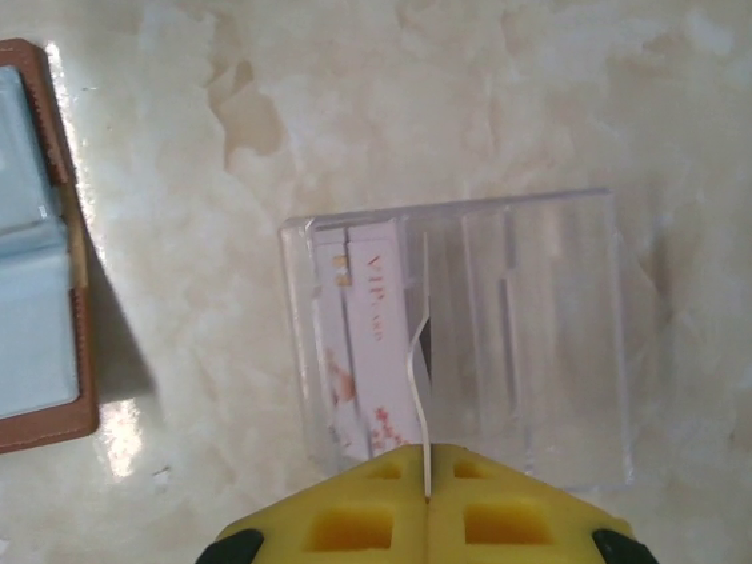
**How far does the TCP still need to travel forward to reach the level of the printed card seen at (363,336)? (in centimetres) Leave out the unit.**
9.4

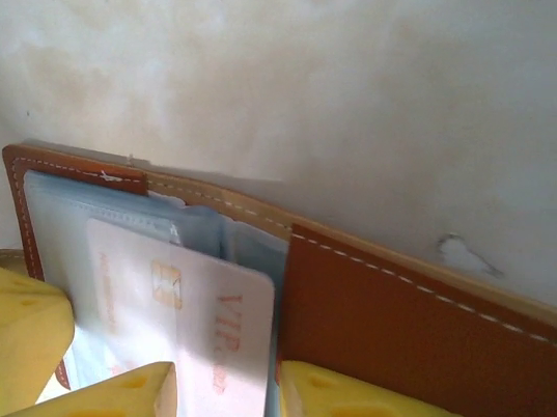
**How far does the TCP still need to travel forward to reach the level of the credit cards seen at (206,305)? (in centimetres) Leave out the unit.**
0.7

